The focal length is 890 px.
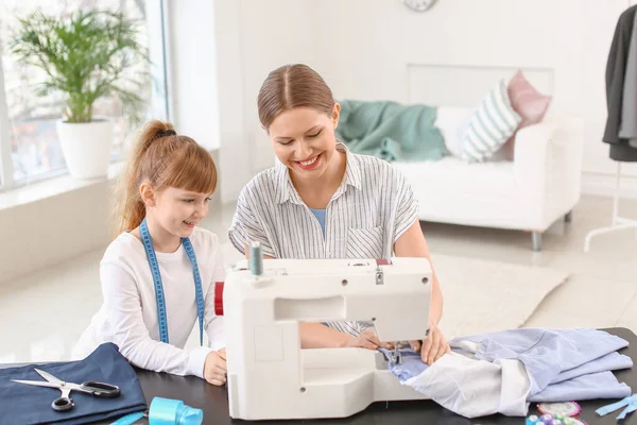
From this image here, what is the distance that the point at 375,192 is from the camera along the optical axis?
2.15m

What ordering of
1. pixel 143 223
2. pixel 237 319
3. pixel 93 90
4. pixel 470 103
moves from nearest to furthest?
pixel 237 319
pixel 143 223
pixel 93 90
pixel 470 103

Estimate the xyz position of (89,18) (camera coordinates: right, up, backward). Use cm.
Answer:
(-130, 110, -508)

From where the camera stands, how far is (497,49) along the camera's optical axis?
19.6 feet

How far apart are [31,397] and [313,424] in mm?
556

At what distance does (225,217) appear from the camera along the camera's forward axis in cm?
543

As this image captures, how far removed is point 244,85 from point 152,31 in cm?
68

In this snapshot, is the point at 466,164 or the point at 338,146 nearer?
the point at 338,146

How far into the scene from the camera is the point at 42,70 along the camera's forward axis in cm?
485

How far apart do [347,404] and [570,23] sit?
4563 mm

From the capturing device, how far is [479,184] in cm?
477

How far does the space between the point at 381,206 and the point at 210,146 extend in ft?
12.0

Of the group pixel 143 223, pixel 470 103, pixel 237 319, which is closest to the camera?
pixel 237 319

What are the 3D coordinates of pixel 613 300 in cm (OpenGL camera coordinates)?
(131, -39, -397)

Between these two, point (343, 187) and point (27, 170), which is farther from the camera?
point (27, 170)

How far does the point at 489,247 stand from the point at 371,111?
111cm

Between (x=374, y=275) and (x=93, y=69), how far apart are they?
3435 mm

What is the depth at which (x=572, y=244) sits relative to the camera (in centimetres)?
480

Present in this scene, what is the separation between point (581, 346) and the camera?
189 cm

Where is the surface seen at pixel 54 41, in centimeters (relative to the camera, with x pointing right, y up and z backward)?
(-135, 87, -457)

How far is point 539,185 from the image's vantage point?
4.61 metres

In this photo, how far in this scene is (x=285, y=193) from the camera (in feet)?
6.97

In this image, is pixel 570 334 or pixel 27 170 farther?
pixel 27 170
